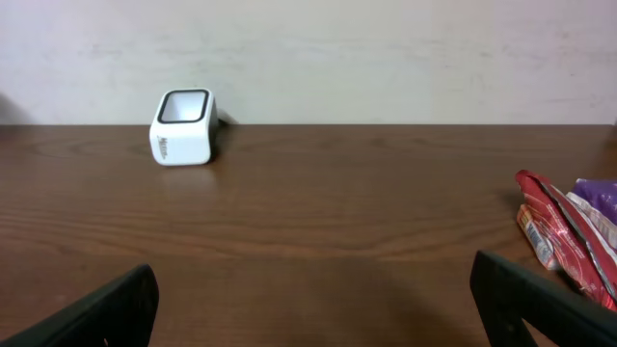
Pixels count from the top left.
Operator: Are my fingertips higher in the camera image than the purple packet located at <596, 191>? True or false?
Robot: False.
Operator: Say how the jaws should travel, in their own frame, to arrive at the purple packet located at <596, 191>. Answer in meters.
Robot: It's 0.303 meters right, 0.082 meters down and 0.218 meters forward in the gripper's frame.
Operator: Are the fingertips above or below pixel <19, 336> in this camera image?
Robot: The fingertips appear above pixel <19, 336> in the camera image.
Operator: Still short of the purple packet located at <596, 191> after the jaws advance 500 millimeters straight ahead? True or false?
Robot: false
